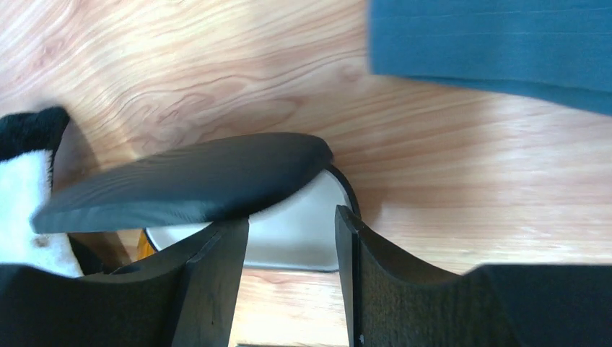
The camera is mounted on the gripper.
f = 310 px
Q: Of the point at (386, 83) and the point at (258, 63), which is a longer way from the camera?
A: The point at (258, 63)
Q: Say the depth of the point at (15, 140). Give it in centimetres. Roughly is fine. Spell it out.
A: Twenty-three centimetres
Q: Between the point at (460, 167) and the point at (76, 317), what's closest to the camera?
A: The point at (76, 317)
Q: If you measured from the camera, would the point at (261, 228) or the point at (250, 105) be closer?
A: The point at (250, 105)
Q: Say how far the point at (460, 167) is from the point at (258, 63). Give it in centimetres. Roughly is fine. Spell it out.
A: Ten centimetres
